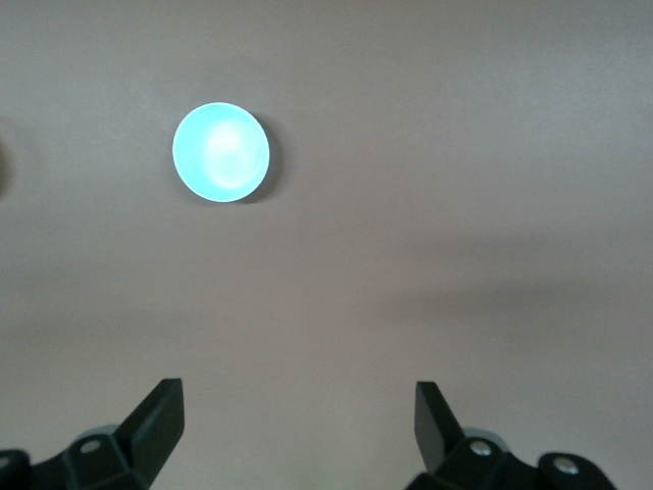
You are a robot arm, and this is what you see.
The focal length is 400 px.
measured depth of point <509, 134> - 520 mm
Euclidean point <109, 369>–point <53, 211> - 243 mm
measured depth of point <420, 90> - 511 mm
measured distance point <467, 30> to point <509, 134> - 143 mm
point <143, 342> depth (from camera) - 581 mm
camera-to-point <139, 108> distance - 518 mm
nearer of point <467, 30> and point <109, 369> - point <467, 30>
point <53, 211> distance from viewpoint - 545 mm
